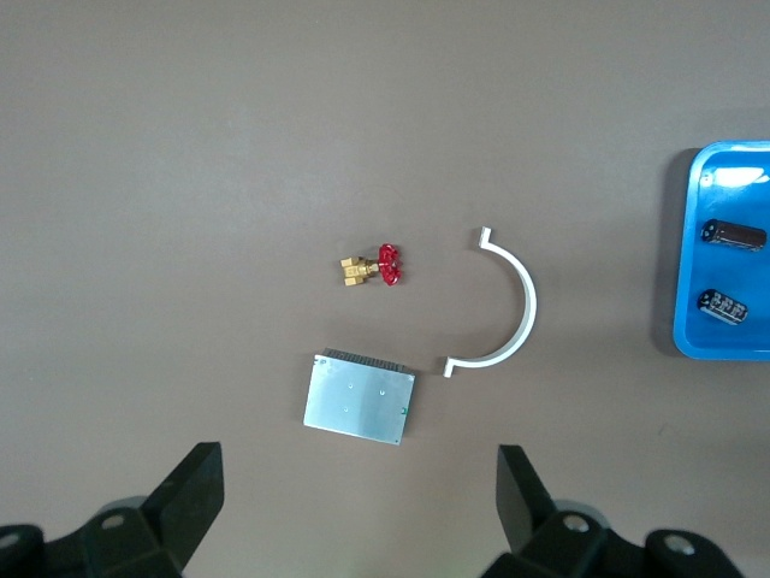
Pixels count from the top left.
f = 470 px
Aiming the tool tip at the red valve near x=389, y=264 without moving forward requires 1cm to the right and 6cm up.
The left/right displacement of the small grey metal box near x=359, y=396 relative to the tool tip is 3cm to the left.
